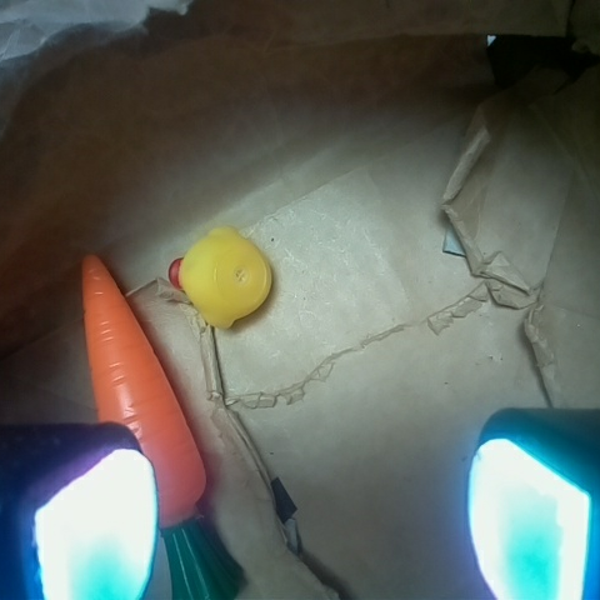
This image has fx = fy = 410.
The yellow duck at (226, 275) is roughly 3 centimeters across.
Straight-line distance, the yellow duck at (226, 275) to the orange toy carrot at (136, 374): 5 centimeters.
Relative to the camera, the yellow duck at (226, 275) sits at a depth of 14 centimeters.
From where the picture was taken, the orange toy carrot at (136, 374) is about 14 centimeters away.
